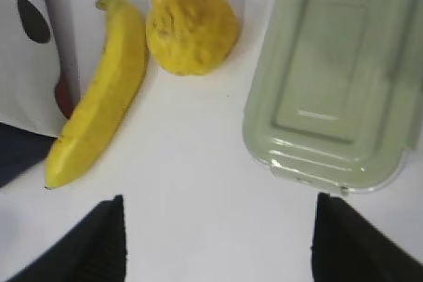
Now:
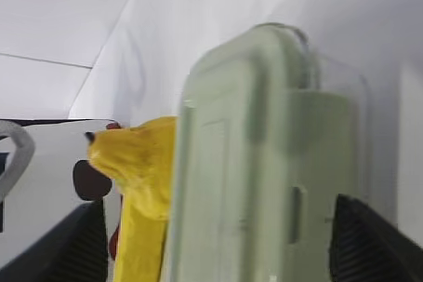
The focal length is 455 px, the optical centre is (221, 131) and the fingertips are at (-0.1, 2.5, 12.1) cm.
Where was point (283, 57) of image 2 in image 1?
out of view
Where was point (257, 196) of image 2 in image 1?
[403, 61]
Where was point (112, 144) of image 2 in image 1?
out of view
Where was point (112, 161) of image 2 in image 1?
[179, 9]
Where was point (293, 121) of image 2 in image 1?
out of view
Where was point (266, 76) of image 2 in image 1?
out of view
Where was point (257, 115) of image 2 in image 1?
[411, 12]
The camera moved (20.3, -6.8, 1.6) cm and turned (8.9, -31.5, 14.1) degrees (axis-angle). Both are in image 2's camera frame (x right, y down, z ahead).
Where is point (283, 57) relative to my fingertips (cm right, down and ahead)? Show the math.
Same point in image 1: out of view, so can't triangulate
Estimated depth ≈ 16.3 cm
Right of the camera = (x − centre x) × depth ÷ focal length = (283 − 221) × 16.3 ÷ 455 = 2.2 cm
Down from the camera = (y − centre y) × depth ÷ focal length = (57 − 131) × 16.3 ÷ 455 = -2.7 cm
Offset = (right, down, depth) − fingertips = (2.2, -2.7, 16.3) − (-0.1, 2.5, 12.1) = (2.3, -5.2, 4.2) cm
Would closing now pinch that exact spot? no
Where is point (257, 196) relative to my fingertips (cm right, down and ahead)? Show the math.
Same point in image 1: (403, 61)
Lens distortion: small
Corrected for the turn = (403, 61) rotated by (-8.9, 31.5, -14.1) degrees = (783, 12)
Disparity in x = 783 − 257 = 526 px
Pixels from centre = 783 − 221 = 562 px
Depth = (focal length × move right − pixels from centre × move ahead) ÷ disparity = (455 × 20.3 − 562 × 1.6) ÷ 526 = (9236.5 − 899.2) ÷ 526 = 8337.3 ÷ 526 = 15.9 cm
Right of the camera = (x − centre x) × depth ÷ focal length = (257 − 221) × 15.9 ÷ 455 = 1.3 cm
Down from the camera = (y − centre y) × depth ÷ focal length = (196 − 131) × 15.9 ÷ 455 = 2.3 cm
Offset = (right, down, depth) − fingertips = (1.3, 2.3, 15.9) − (-0.1, 2.5, 12.1) = (1.4, -0.2, 3.8) cm
Would closing now pinch that exact spot? no
